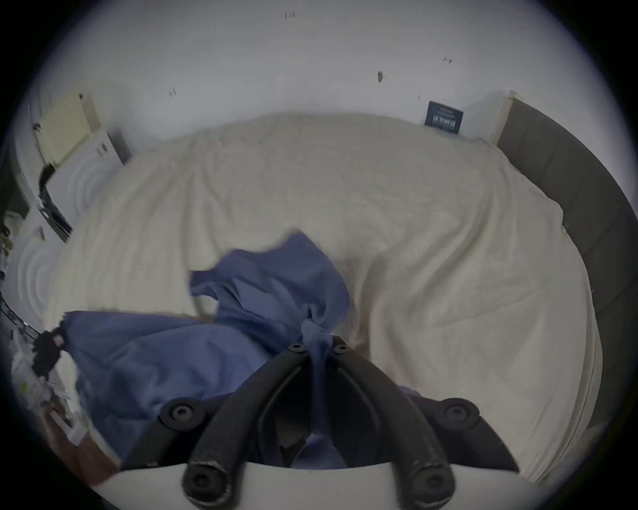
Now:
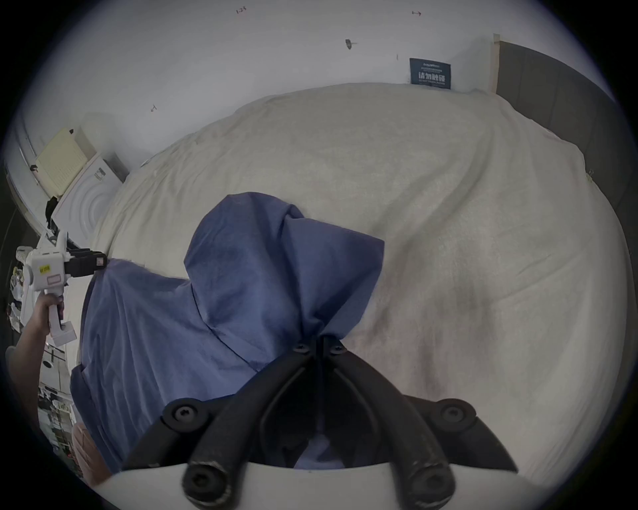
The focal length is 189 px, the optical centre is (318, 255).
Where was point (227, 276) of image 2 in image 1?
[325, 293]
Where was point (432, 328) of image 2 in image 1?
[446, 329]
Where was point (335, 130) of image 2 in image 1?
[374, 175]
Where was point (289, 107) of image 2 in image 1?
[321, 132]
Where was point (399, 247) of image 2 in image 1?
[429, 282]
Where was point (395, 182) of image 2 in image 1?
[425, 235]
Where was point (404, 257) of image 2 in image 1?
[432, 288]
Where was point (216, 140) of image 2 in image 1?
[248, 148]
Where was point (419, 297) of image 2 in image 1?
[439, 311]
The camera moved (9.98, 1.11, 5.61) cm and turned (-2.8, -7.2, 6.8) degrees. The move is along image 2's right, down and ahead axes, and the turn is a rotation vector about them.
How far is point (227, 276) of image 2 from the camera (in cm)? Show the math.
In image 1: (325, 293)
Lens distortion: too large to triangulate
Estimated depth ≈ 12.7 cm
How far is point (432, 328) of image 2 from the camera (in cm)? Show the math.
In image 1: (446, 329)
Lens distortion: too large to triangulate
Estimated depth ≈ 9.5 cm
